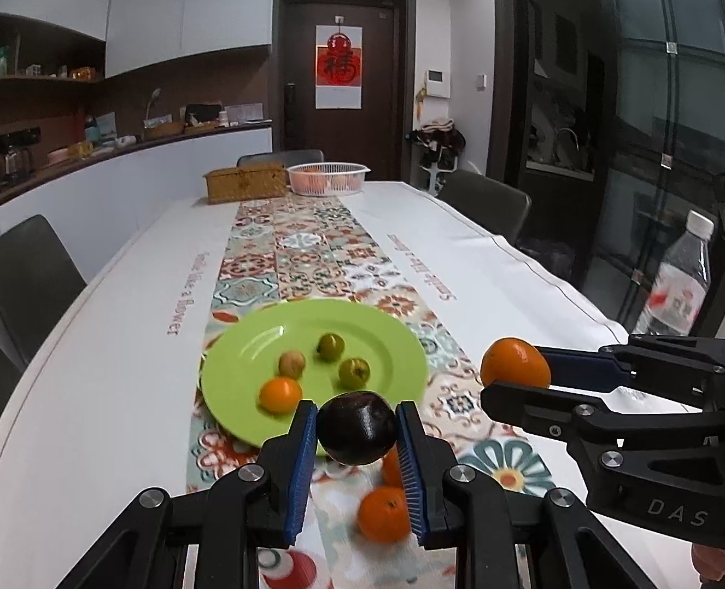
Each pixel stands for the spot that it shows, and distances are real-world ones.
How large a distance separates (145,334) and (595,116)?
3638mm

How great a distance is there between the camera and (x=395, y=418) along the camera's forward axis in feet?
0.376

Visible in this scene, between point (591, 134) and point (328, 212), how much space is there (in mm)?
3062

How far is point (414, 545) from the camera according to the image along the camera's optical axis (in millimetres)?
176

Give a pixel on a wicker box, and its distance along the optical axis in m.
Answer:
[246,184], 0.951 m

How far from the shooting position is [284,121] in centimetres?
207.8

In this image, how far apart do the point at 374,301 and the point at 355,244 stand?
215mm

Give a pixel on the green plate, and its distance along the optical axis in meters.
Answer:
[387,337], 0.356 meters

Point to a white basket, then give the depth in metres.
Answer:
[327,178], 0.954 metres

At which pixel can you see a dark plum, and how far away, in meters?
(356, 428), 0.104 meters

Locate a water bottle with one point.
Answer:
(680, 282)

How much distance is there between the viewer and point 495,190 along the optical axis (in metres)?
0.787

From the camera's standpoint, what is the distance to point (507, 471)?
0.737 ft

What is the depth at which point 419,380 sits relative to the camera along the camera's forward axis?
29.2cm

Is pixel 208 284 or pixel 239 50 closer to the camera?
pixel 208 284

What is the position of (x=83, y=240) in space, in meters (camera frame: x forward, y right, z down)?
(1.047, -1.171, -0.263)

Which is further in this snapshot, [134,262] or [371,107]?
[371,107]

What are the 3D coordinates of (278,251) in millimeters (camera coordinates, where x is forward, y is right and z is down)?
(604, -154, -81)

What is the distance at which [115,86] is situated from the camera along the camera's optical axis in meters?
1.391

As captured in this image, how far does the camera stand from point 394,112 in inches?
88.33

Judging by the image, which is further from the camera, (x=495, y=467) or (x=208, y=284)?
(x=208, y=284)

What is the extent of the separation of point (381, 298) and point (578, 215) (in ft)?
8.145
